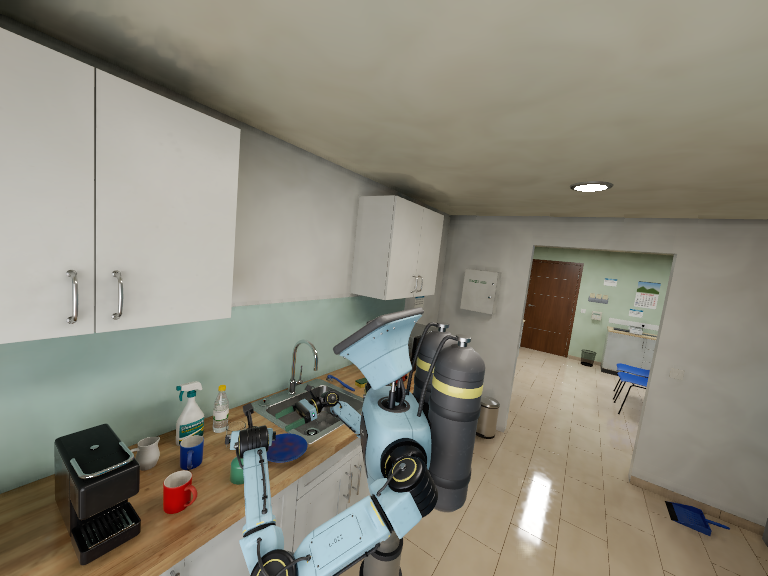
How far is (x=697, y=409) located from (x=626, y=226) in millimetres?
1617

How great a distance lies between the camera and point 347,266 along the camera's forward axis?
87.40 inches

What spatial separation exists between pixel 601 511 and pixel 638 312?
501.2 cm

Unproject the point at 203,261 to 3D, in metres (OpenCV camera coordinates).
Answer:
(-0.647, -0.095, 1.078)

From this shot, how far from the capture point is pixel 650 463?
264.8cm

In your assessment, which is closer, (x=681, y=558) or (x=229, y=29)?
(x=229, y=29)

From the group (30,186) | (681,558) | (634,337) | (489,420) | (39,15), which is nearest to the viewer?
(30,186)

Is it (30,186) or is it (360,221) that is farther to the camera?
(360,221)

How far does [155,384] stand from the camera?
129.7 cm

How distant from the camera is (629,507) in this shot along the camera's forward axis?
2.43 meters

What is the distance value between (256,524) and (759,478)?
12.028 ft

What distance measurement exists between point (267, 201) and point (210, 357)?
2.781 feet

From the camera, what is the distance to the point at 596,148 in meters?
1.32

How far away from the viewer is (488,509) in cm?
226.4

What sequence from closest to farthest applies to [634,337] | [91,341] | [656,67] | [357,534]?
[357,534] < [656,67] < [91,341] < [634,337]

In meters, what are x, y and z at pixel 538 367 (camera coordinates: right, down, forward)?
(2.954, 1.520, 5.748)

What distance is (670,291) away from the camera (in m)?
2.54

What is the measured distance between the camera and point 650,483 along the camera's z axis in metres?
2.64

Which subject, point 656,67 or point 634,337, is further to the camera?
point 634,337

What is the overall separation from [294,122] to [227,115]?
31.0 centimetres

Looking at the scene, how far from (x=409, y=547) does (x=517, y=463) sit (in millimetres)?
1443

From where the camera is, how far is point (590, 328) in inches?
250.56

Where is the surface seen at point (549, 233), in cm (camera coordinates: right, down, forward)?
(167.0, -55.0, 303.3)
